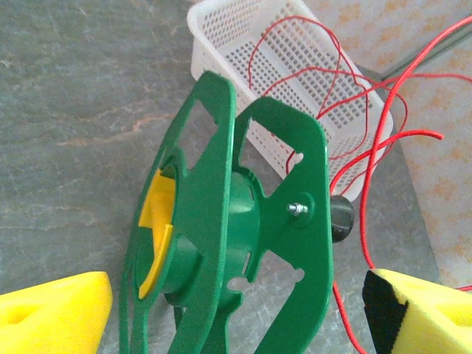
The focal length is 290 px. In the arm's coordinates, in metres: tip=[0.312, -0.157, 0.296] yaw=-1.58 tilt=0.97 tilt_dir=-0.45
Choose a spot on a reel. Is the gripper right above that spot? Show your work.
Reel: pixel (222, 222)
Where the gripper would land: (138, 291)
Error right in the picture ≈ 0.009 m
Error up in the picture ≈ 0.027 m
Picture right, in the arm's axes = (cos(yaw), sin(yaw)) = (cos(-1.58), sin(-1.58)) = (-0.009, -1.000)
Picture up, in the arm's axes = (-sin(yaw), cos(yaw)) = (1.000, -0.009)
Move = error right · picture right + error up · picture up = 0.009 · (-0.009, -1.000) + 0.027 · (1.000, -0.009) = (0.027, -0.009) m
Target = tip + move = (0.312, -0.157) + (0.027, -0.009) = (0.339, -0.166) m
Distance to move = √(0.027² + (-0.009)²) = 0.028 m
Lined up (within 0.02 m)? 0.028 ≥ 0.02, so no
